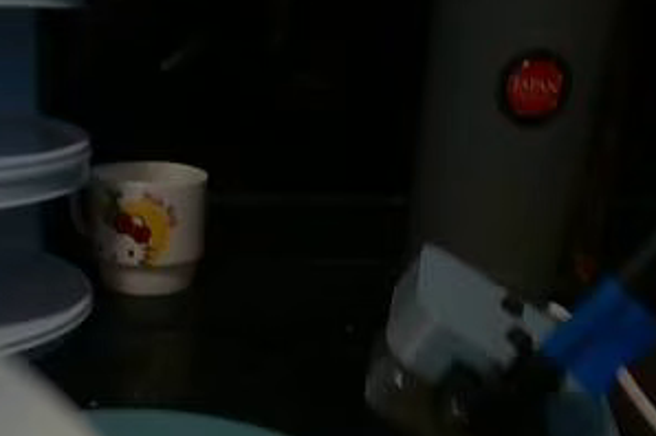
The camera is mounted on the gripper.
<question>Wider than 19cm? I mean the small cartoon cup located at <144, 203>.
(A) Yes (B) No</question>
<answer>B</answer>
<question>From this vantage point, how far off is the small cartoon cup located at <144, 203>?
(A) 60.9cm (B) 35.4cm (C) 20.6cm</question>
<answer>A</answer>
